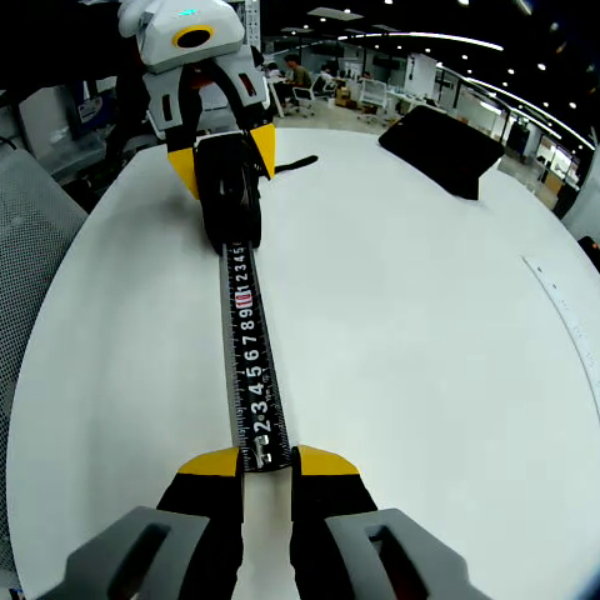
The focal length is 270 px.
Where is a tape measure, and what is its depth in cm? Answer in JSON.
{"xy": [256, 406], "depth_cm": 12.9}
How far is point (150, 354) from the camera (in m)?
0.16
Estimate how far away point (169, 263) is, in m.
0.20
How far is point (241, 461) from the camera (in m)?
0.10
